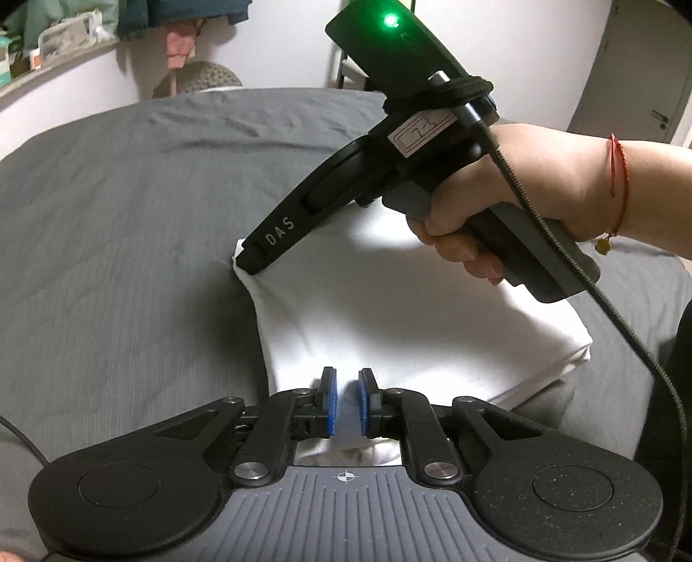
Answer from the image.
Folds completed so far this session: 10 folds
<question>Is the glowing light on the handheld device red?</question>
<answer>No, it's green.</answer>
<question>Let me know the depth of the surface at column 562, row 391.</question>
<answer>Relative to the camera, the surface at column 562, row 391 sits at a depth of 203mm.</answer>
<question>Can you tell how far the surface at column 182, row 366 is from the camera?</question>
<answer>In camera coordinates, the surface at column 182, row 366 has a depth of 178mm.</answer>
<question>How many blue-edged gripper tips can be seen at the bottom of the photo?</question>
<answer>Two</answer>
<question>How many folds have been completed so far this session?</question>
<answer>So far, 10 folds have been completed this session.</answer>
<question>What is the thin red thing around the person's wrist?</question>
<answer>A bracelet</answer>
